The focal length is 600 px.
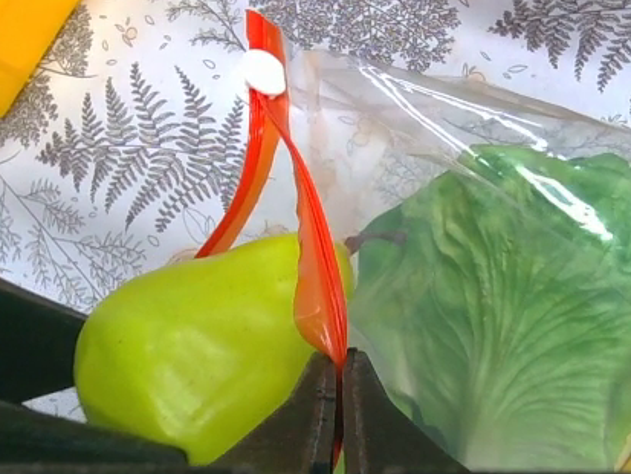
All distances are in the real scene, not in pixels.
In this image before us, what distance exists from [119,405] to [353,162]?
0.653 ft

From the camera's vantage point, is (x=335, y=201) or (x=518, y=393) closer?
(x=518, y=393)

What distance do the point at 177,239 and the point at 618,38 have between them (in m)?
0.259

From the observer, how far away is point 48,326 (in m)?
0.196

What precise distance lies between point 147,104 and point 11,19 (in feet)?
0.277

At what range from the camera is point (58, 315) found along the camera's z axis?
196 mm

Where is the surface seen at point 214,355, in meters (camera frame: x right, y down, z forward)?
(-0.027, 0.031, 0.158)

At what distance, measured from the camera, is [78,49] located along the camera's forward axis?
15.58 inches

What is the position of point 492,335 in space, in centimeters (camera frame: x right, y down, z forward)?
(6.1, 3.4, 20.3)

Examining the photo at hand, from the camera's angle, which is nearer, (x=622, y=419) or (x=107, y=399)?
(x=107, y=399)

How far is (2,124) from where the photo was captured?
0.408m

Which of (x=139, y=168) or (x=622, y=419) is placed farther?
(x=139, y=168)

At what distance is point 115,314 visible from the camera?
0.167 metres

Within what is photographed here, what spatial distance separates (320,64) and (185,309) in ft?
0.687

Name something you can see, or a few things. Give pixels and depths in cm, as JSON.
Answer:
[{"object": "cabbage leaf", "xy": [529, 298], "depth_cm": 20.3}]

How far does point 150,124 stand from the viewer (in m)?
0.373

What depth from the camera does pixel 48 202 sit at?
391 mm

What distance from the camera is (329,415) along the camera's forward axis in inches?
3.95
